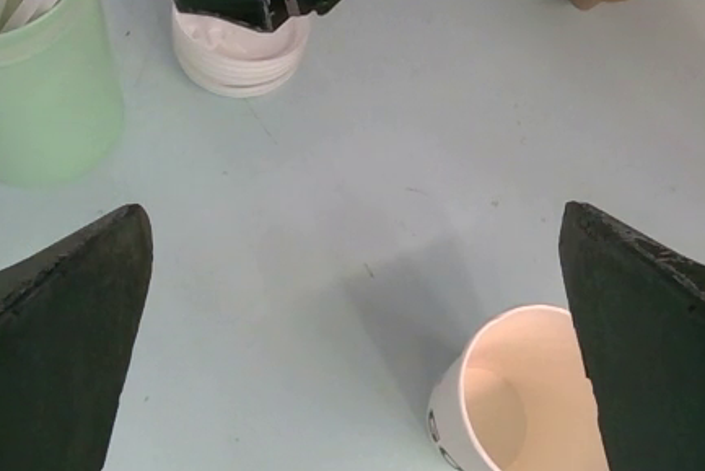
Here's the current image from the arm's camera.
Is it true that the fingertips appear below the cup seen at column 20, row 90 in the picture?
yes

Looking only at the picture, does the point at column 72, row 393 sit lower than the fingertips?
yes

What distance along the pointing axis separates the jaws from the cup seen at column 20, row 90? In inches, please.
6.3 inches

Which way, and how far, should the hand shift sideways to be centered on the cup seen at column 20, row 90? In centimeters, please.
17.0 centimeters left

